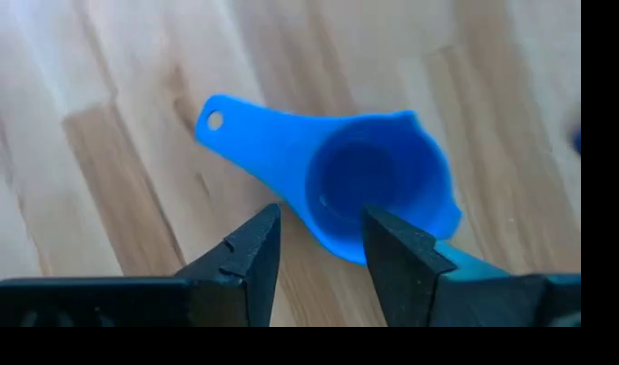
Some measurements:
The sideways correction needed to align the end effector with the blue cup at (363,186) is 3.3 centimetres to the right.
